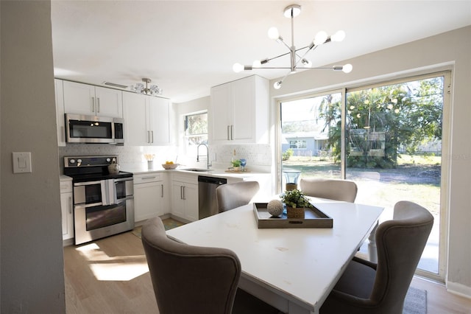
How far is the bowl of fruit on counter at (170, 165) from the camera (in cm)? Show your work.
Edge pixels: (162, 165), (178, 164)
Actual size ≈ 28.8 cm
Size in the image = √((178 − 162)² + (165 − 164)²) = 16 px
Focal length ≈ 230 px
Distance from the camera = focal length × actual size / size in the image = 230 × 28.8 / 16 = 414.0 cm
